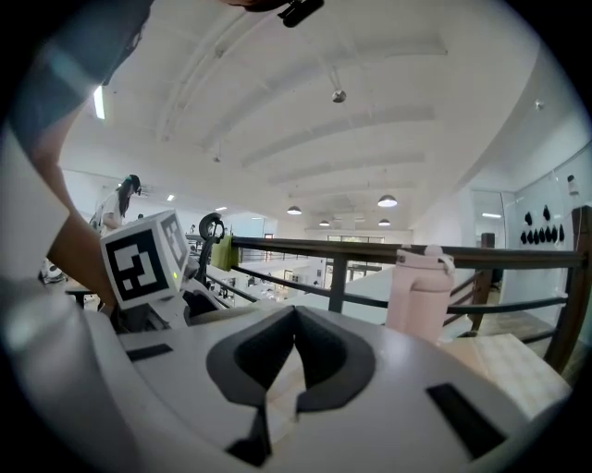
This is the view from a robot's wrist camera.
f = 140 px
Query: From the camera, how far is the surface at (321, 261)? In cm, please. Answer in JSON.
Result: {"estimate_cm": 805.8}
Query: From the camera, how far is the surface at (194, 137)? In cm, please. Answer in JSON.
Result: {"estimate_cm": 280.5}
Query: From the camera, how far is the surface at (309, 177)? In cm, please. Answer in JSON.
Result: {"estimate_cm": 502.1}
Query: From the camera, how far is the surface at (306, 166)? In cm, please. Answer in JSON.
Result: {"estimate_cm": 455.9}
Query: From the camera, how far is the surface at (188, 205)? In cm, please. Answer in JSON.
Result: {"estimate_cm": 552.8}
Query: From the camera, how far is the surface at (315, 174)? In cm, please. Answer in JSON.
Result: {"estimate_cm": 465.5}
